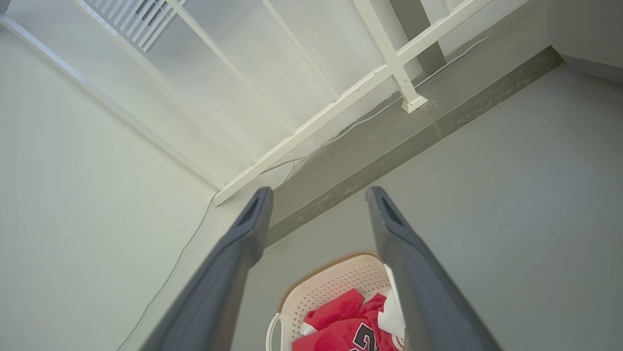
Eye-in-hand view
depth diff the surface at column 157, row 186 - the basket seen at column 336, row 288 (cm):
33.0
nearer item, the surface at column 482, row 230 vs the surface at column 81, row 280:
surface at column 482, row 230
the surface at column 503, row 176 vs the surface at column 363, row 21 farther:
surface at column 363, row 21
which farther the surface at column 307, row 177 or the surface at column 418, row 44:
surface at column 307, row 177
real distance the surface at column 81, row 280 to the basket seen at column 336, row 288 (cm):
86.9
